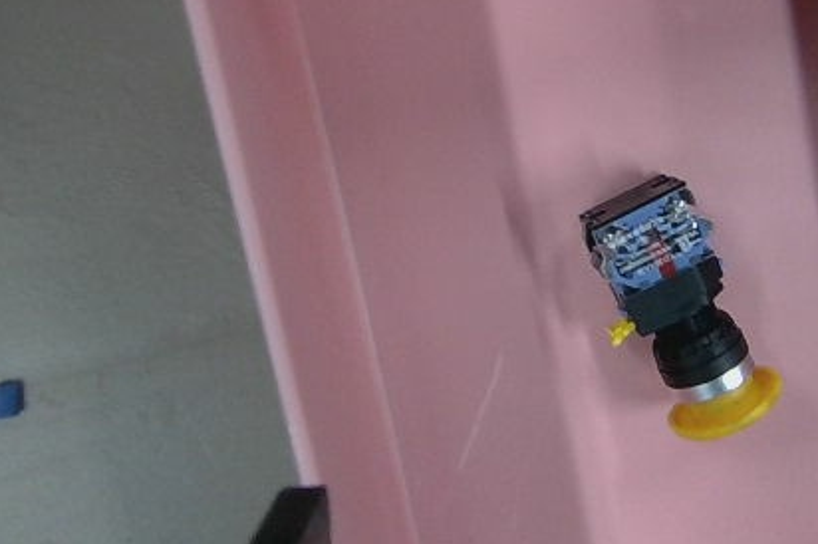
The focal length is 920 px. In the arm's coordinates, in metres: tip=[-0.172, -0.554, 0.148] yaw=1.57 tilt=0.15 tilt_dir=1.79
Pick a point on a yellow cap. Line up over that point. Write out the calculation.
Yellow cap: pixel (711, 419)
Where the gripper would land: (514, 317)
Gap right in the picture ≈ 0.057 m
Gap up in the picture ≈ -0.029 m
Picture right, in the arm's axes = (cos(yaw), sin(yaw)) = (cos(1.57), sin(1.57)) = (0.001, 1.000)
Picture up, in the arm's axes = (-sin(yaw), cos(yaw)) = (-1.000, 0.001)
Move = gap right × picture right + gap up × picture up = 0.057 × (0.001, 1.000) + (-0.029) × (-1.000, 0.001) = (0.029, 0.057) m
Goal = tip + move = (-0.172, -0.554) + (0.029, 0.057) = (-0.143, -0.497) m
Length of the move = √(0.029² + 0.057²) = 0.064 m
Lined up to begin with (within 0.02 m)? 0.064 ≥ 0.02, so no
